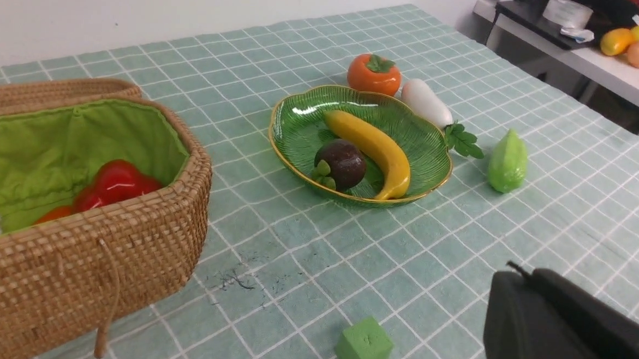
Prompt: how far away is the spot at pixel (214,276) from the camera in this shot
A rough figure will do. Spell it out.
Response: fifty-two centimetres

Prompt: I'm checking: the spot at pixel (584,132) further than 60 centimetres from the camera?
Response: yes

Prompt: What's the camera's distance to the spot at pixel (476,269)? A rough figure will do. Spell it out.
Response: fifty-nine centimetres

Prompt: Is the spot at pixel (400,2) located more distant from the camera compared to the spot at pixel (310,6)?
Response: yes

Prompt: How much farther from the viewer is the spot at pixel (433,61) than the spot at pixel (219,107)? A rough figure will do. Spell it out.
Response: twenty-seven centimetres

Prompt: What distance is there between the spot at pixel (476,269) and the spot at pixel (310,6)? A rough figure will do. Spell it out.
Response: sixty-six centimetres

